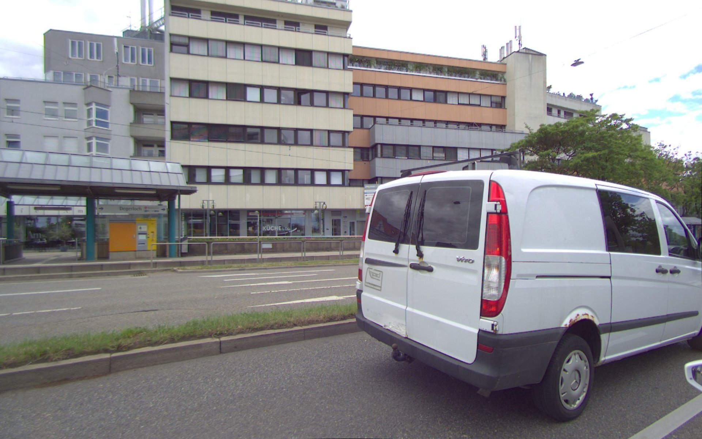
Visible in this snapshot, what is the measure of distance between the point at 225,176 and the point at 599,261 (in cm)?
3435

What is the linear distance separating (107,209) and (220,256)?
228 inches

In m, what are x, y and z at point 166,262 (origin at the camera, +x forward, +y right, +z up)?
(16.50, -8.59, -1.78)

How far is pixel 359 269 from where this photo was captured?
3285 millimetres

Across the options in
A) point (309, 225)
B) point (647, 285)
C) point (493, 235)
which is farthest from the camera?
point (309, 225)

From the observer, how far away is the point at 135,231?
1818cm

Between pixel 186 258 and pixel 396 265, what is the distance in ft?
54.0

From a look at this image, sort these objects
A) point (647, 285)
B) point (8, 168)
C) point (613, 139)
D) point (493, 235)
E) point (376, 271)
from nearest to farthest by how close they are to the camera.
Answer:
1. point (493, 235)
2. point (376, 271)
3. point (647, 285)
4. point (8, 168)
5. point (613, 139)

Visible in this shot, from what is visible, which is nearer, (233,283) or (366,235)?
(366,235)

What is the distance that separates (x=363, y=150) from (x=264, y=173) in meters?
14.3

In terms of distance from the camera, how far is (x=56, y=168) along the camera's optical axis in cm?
1715

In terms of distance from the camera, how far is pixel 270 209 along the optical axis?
36960 millimetres

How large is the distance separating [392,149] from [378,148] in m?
1.67

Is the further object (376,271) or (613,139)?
(613,139)

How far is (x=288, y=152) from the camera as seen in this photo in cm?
3515

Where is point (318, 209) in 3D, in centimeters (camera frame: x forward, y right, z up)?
(3412, -332, 119)

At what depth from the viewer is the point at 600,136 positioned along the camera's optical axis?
31207mm

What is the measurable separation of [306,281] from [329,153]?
27670 millimetres

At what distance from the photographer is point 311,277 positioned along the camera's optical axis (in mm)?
10526

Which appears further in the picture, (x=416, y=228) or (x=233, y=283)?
(x=233, y=283)

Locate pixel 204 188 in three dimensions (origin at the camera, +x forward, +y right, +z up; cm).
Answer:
(3316, -1372, 299)

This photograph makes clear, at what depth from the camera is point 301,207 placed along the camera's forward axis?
3782cm

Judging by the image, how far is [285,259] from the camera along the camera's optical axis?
53.3 feet
